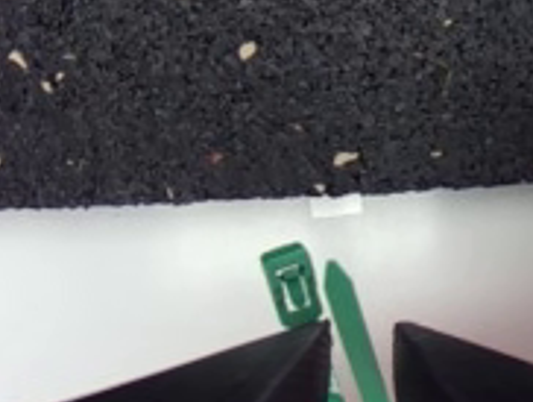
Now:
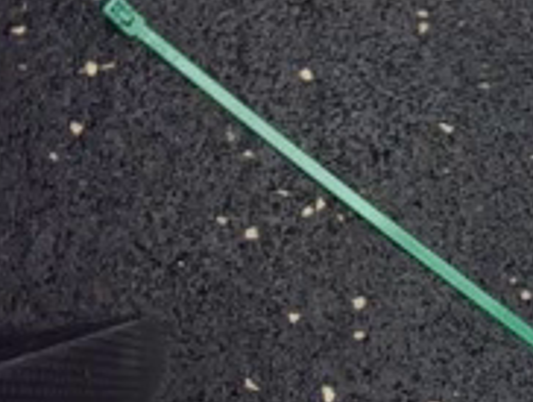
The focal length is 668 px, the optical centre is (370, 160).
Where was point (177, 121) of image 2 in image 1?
out of view
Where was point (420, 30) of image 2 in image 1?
out of view
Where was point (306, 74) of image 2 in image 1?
out of view
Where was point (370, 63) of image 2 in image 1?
out of view
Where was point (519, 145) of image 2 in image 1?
out of view
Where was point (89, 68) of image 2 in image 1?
out of view
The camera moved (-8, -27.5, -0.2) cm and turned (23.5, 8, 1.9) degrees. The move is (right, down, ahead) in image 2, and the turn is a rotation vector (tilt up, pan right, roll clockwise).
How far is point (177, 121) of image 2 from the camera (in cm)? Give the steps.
In image 1: out of view, so can't triangulate
Depth ≈ 22.1 cm
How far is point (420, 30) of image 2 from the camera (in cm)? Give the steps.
In image 1: out of view, so can't triangulate
Depth ≈ 25.1 cm
